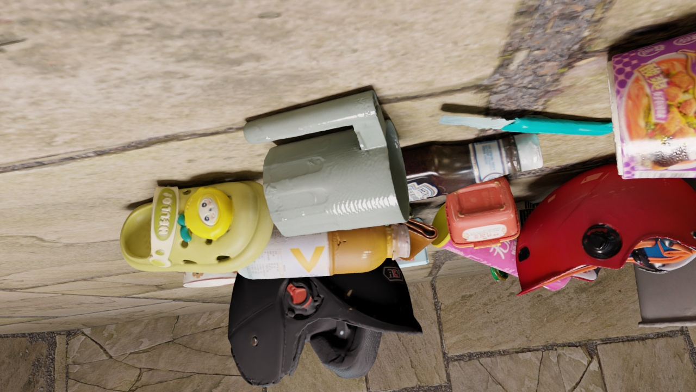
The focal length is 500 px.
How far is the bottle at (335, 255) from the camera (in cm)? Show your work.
Edges: (247, 266), (408, 257)
Actual size across the view ≈ 17.8 cm
Size in pixels = √((408 - 247)² + (266 - 257)²) = 161 px
Depth = focal length × actual size / size in pixels = 500 × 17.8 / 161 = 55.3 cm
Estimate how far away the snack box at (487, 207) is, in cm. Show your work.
Edges: (447, 225), (516, 206)
Actual size across the view ≈ 9.2 cm
Size in pixels = √((516 - 447)² + (225 - 206)²) = 72 px
Depth = focal length × actual size / size in pixels = 500 × 9.2 / 72 = 63.9 cm
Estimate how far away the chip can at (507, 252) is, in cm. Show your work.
Edges: (432, 222), (565, 285)
Actual size across the view ≈ 22.0 cm
Size in pixels = √((565 - 432)² + (285 - 222)²) = 147 px
Depth = focal length × actual size / size in pixels = 500 × 22.0 / 147 = 74.8 cm
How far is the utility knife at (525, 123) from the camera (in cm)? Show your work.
Edges: (440, 119), (612, 130)
Actual size across the view ≈ 15.2 cm
Size in pixels = √((612 - 440)² + (130 - 119)²) = 172 px
Depth = focal length × actual size / size in pixels = 500 × 15.2 / 172 = 44.2 cm
